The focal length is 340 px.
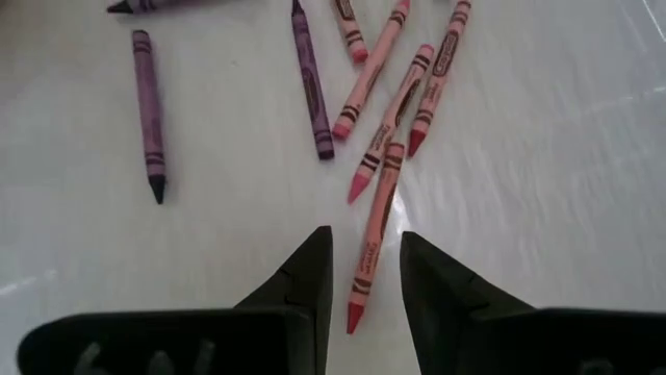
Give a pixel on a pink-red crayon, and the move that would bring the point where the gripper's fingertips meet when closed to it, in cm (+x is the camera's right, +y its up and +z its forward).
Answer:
(377, 225), offset (0.9, 0.1, 5.1)

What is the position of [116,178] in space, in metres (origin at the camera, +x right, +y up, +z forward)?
(-0.112, 0.005, 0.170)

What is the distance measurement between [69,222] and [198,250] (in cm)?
6.7

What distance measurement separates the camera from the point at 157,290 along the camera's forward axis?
157 millimetres

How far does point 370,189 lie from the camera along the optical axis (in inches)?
6.60

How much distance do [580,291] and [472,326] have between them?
0.132 meters

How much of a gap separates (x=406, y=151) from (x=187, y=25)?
0.143m

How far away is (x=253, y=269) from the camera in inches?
6.24

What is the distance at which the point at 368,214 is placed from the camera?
0.165 m

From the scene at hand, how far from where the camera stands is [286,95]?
18.0cm

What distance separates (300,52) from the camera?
180 millimetres

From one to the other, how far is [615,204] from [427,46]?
12.4 cm

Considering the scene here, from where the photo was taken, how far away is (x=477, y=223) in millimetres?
163

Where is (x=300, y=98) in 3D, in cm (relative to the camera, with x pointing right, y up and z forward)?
(-1.9, 4.8, 17.9)

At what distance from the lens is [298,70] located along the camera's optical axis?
0.183 meters

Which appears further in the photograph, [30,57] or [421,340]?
[30,57]
